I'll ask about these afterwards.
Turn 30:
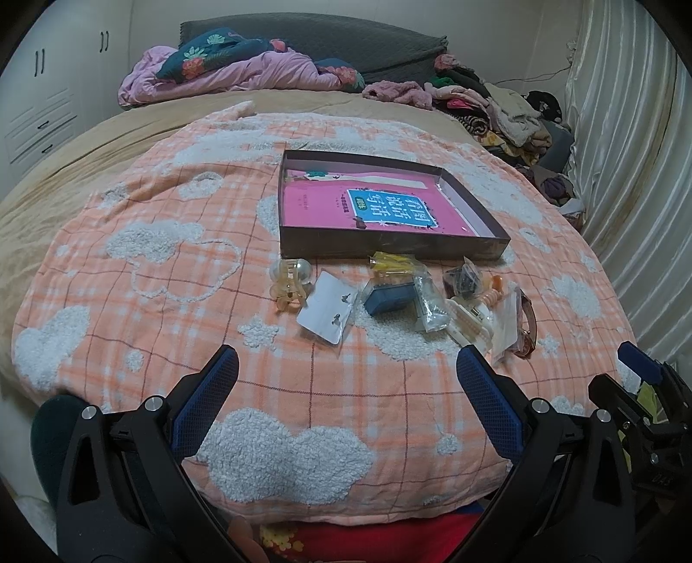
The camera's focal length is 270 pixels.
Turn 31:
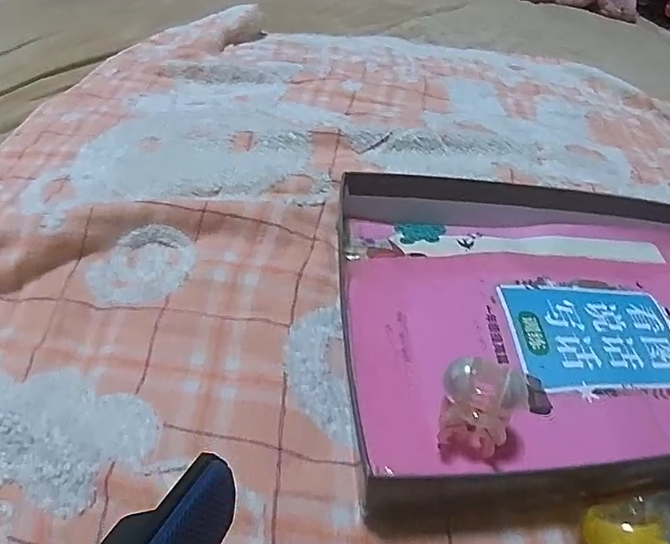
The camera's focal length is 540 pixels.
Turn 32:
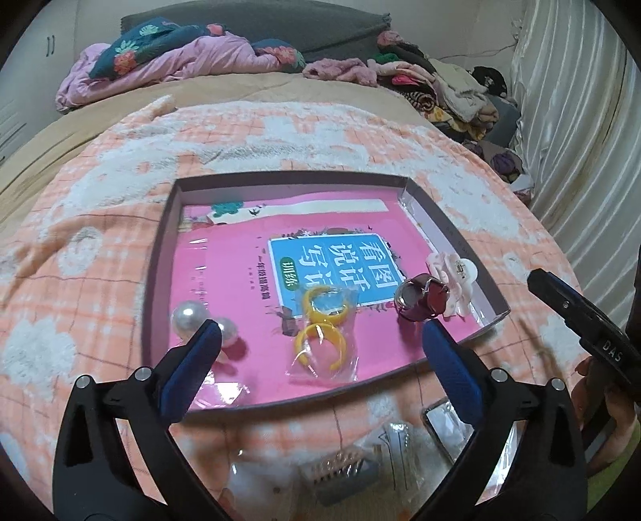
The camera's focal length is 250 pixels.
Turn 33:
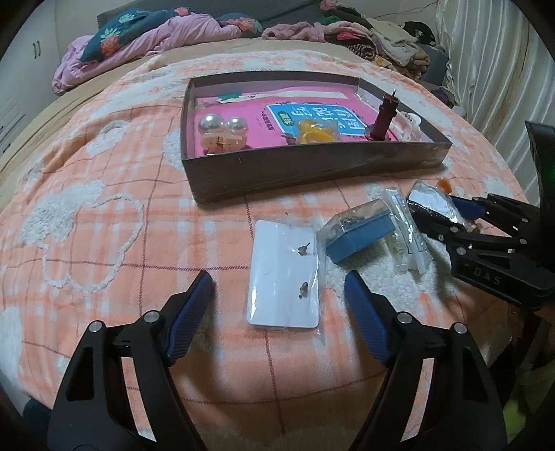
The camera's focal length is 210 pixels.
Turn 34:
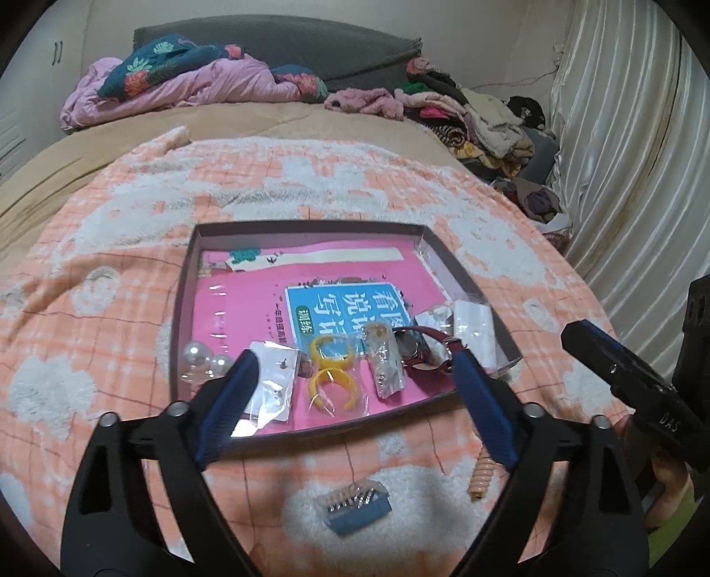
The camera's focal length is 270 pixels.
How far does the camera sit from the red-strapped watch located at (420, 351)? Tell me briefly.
Looks like 0.24 m.
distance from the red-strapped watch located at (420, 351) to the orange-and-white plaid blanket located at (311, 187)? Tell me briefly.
About 0.34 m.
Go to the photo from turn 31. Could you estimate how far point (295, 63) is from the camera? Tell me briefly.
I'd say 0.62 m.
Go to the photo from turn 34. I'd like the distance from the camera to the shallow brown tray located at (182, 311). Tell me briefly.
The camera is 0.20 m from the shallow brown tray located at (182, 311).
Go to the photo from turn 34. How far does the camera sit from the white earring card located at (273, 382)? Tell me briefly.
About 0.19 m.
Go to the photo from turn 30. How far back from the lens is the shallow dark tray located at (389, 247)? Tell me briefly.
It's roughly 0.28 m from the lens.
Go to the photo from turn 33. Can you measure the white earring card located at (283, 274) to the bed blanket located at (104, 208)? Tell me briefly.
Somewhere around 0.15 m.
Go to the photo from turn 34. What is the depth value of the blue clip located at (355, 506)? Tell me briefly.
I'd say 0.13 m.
